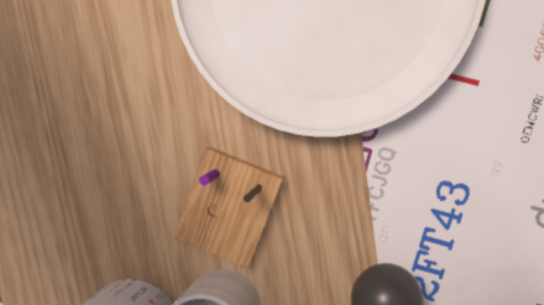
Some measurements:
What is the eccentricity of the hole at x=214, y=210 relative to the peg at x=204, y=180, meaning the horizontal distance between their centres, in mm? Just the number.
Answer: 24
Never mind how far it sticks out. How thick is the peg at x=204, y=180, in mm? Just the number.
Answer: 6
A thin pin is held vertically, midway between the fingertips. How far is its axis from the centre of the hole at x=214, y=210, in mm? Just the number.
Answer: 91
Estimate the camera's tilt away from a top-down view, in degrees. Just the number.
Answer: 15
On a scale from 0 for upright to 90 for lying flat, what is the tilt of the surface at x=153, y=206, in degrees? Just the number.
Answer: 90
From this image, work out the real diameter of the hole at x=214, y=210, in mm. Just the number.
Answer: 9
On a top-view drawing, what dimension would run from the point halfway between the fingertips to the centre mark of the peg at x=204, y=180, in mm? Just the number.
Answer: 88
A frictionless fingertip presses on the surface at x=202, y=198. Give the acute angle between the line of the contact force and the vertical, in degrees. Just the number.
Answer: 1
